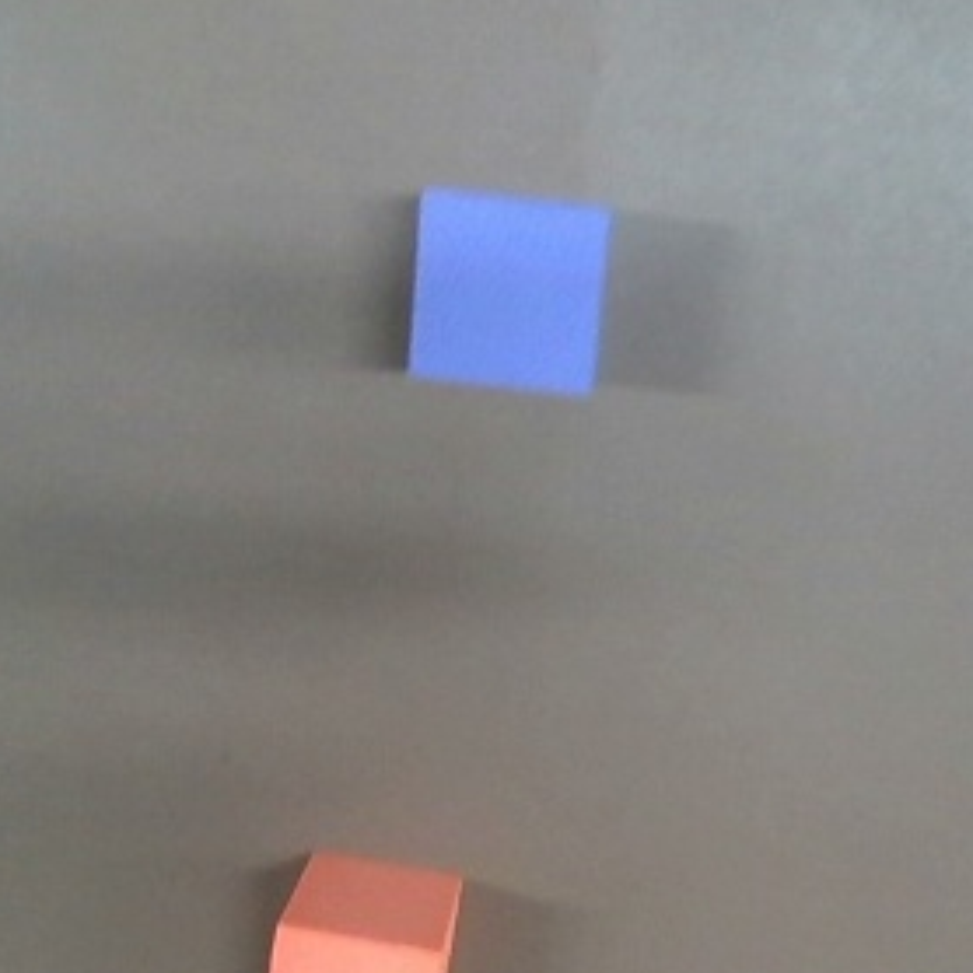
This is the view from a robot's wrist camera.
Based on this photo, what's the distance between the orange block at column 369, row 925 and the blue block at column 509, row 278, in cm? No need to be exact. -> 24cm
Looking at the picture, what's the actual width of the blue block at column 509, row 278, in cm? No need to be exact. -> 6cm
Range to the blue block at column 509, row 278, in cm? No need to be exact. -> 43cm
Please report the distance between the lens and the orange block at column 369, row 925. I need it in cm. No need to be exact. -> 50cm
